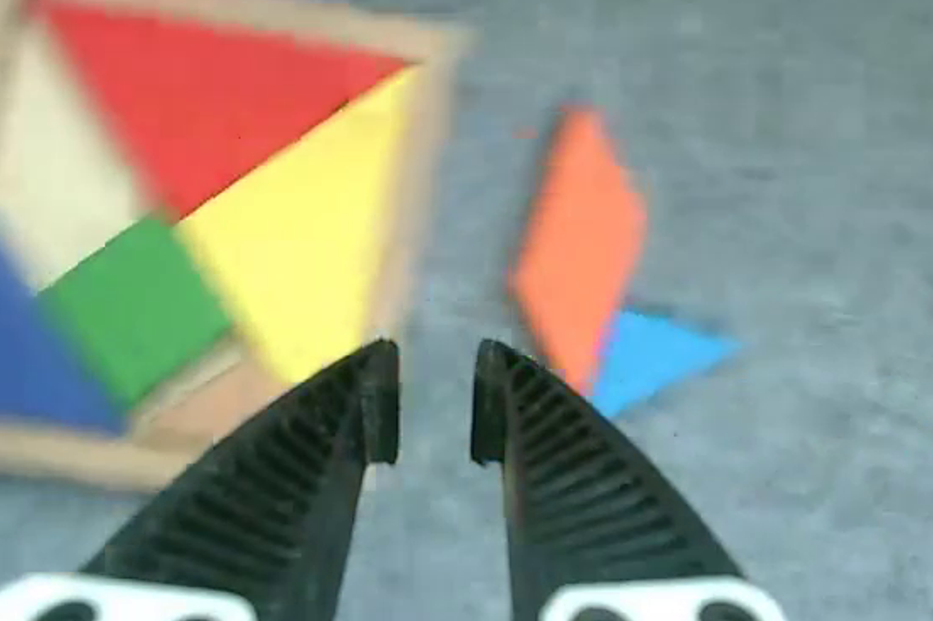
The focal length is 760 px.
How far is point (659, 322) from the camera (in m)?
0.197
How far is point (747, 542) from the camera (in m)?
0.206
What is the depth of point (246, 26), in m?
0.193
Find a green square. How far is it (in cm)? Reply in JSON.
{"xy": [139, 305], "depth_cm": 18.9}
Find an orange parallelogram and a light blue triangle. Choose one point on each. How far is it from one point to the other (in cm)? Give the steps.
Orange parallelogram: at (585, 239), depth ≈ 19.6 cm
Light blue triangle: at (661, 352), depth ≈ 19.6 cm
Difference across the image ≈ 3.5 cm
Depth difference = 19.6 - 19.6 = 0.0 cm
Total distance = sqrt(difference across the image^2 + depth difference^2) = sqrt(3.5^2 + 0.0^2) = 3.5 cm
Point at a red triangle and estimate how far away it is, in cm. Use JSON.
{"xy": [209, 93], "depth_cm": 19.1}
